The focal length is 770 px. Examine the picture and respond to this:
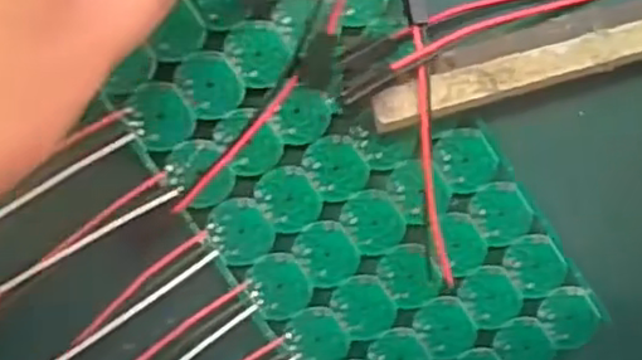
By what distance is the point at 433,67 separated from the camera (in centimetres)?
23.3

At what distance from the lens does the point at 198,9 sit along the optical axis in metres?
0.25

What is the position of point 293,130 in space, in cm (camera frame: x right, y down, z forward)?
(-0.8, -1.6, 25.4)

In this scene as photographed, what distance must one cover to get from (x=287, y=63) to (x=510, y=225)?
9.2 cm

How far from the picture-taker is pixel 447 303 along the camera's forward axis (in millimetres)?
260

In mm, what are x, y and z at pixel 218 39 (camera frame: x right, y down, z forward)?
(-32, -45, 250)

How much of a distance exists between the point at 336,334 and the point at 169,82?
0.10m

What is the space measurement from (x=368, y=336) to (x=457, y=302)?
32 millimetres

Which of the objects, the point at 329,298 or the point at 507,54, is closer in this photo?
the point at 507,54

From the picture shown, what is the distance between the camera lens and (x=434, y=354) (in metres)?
0.26

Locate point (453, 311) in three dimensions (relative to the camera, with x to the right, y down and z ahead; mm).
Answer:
(45, 44, 260)

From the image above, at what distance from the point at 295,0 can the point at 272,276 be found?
3.54 inches

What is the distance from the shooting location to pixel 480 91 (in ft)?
0.77

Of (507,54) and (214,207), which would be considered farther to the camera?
(214,207)

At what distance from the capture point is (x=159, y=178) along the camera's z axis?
25.7cm

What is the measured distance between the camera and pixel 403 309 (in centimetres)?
26.1

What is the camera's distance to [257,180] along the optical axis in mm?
257

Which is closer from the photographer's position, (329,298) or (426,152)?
(426,152)

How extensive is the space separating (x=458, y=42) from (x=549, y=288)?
0.09 meters

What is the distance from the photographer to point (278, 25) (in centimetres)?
24.8

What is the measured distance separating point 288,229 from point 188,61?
6.3cm
